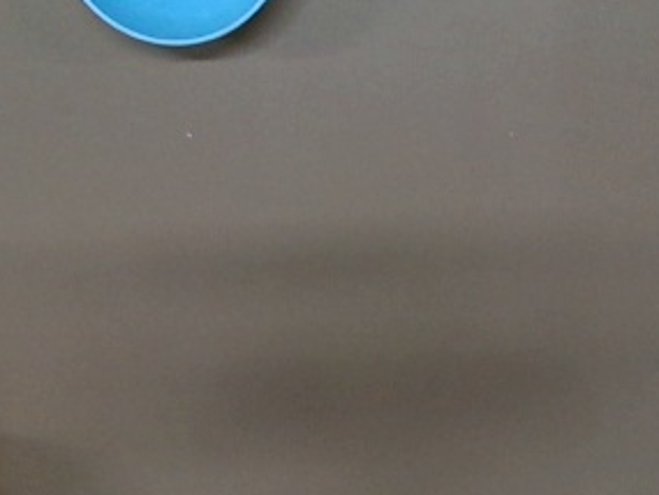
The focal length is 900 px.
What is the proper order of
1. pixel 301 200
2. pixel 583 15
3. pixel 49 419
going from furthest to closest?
pixel 49 419 > pixel 301 200 > pixel 583 15

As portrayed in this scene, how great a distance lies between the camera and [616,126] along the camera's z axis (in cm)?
55.9

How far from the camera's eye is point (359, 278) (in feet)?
1.949

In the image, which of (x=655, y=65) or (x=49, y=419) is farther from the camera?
(x=49, y=419)

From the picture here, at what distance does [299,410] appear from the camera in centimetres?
62.0

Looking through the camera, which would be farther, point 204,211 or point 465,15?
point 204,211

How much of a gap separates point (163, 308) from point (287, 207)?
0.111m

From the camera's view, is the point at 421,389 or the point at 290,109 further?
the point at 421,389

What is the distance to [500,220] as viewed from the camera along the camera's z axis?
0.578 meters

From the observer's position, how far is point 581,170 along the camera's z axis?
567 millimetres

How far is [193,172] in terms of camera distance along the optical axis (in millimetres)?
584

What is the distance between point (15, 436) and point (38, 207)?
16.9 centimetres

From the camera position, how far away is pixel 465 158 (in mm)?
570

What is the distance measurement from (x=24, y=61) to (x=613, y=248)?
0.397 metres

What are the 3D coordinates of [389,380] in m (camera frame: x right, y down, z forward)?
(0.041, 0.091, 0.610)

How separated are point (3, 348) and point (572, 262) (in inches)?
15.40

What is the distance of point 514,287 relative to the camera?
23.16 inches

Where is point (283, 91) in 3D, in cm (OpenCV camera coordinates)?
(-2.9, -9.8, 56.8)

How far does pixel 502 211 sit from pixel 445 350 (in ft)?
0.333

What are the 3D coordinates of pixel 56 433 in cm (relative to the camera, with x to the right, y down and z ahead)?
(-19.3, 13.2, 63.6)

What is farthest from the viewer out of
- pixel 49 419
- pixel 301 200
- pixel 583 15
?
pixel 49 419

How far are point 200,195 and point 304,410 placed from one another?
0.164m

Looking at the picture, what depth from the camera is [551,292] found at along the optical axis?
0.588 metres
